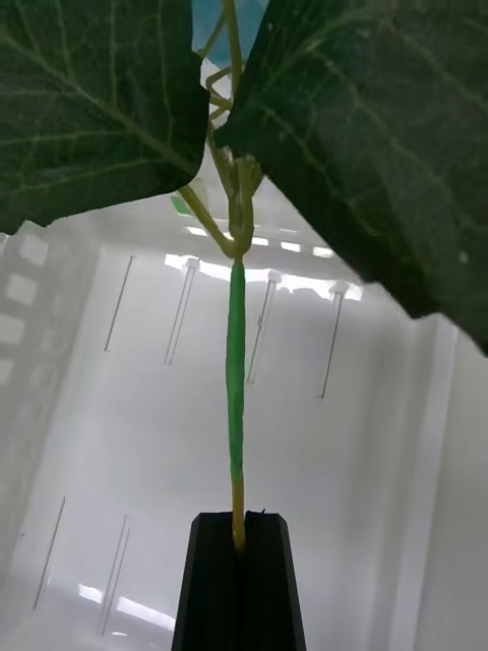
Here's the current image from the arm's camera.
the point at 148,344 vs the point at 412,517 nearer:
the point at 412,517
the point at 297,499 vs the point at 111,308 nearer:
the point at 297,499
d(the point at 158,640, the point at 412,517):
7.1 inches
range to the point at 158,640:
9.8 inches
